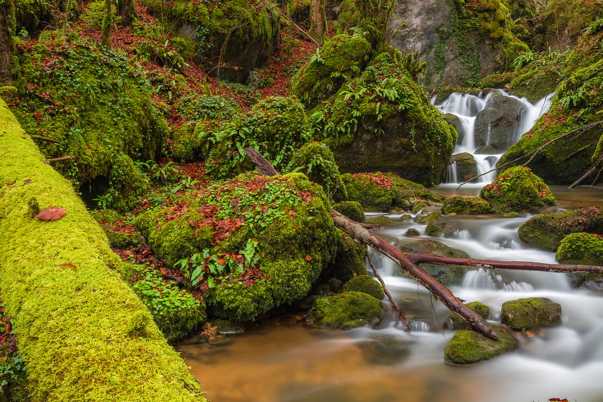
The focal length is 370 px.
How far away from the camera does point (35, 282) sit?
2599 mm

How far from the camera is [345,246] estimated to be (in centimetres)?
720

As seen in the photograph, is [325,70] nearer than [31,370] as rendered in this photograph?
No

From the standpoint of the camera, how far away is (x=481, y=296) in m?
6.92

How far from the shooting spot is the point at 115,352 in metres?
1.91

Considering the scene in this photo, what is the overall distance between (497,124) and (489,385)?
14730 mm

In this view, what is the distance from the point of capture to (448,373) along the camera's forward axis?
5.08m

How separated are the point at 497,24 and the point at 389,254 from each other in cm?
2216

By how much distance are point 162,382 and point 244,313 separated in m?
3.80

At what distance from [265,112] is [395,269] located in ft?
17.5

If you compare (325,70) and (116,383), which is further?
(325,70)

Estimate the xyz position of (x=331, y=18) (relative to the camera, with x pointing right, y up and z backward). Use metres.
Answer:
(2.08, 12.87, -26.37)

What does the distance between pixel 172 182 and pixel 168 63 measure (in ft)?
24.0

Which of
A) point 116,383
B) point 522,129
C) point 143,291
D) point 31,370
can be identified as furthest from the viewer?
point 522,129

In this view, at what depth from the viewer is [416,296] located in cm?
710

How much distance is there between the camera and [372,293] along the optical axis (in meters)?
6.61

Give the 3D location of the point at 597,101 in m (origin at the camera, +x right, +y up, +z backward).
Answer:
(9.72, 3.28, -12.62)

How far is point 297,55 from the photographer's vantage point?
21066 mm

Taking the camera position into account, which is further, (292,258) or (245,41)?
(245,41)

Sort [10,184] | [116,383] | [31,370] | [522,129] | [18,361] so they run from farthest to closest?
[522,129] → [10,184] → [18,361] → [31,370] → [116,383]

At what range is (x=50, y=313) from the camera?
232 centimetres

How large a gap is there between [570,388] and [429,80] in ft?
68.5

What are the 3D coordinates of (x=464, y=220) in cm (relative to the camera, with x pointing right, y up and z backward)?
(424, -51, -988)
